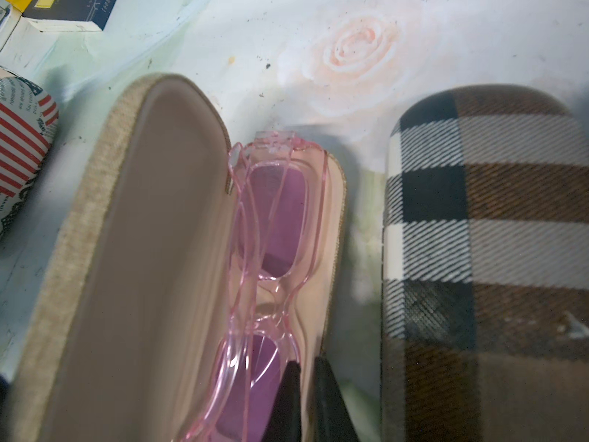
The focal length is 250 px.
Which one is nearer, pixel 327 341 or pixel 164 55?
pixel 327 341

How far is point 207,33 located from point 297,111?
0.367 feet

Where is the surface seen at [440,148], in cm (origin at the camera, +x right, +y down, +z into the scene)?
(4.8, -2.2, 8.0)

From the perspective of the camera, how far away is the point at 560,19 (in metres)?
0.110

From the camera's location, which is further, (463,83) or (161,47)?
(161,47)

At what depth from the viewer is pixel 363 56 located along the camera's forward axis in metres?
0.143

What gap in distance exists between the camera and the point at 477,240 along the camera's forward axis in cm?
7.0

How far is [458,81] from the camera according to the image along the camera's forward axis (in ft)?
0.396

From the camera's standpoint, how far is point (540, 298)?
6.2cm

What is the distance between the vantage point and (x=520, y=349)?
0.061 metres

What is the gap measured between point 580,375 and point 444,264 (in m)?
0.038

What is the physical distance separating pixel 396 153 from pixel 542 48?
3.66 inches

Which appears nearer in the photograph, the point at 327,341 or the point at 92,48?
the point at 327,341

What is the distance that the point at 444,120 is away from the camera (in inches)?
3.27

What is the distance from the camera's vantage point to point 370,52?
0.142m

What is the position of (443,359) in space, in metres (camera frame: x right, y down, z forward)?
(0.041, 0.035, 0.066)

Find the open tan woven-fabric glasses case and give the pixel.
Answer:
(149, 249)
